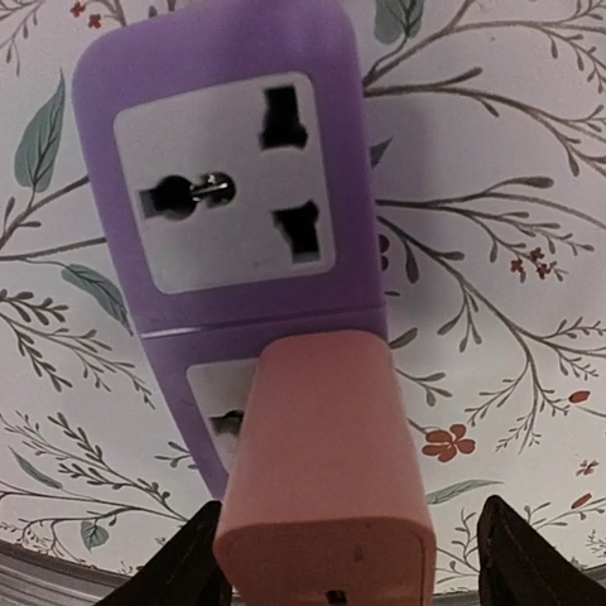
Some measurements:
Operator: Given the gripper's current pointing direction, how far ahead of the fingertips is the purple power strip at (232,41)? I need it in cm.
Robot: 0.5 cm.
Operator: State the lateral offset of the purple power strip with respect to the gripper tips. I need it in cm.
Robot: 1.9 cm to the left.
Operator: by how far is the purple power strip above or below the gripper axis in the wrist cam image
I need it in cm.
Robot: 9.9 cm up.
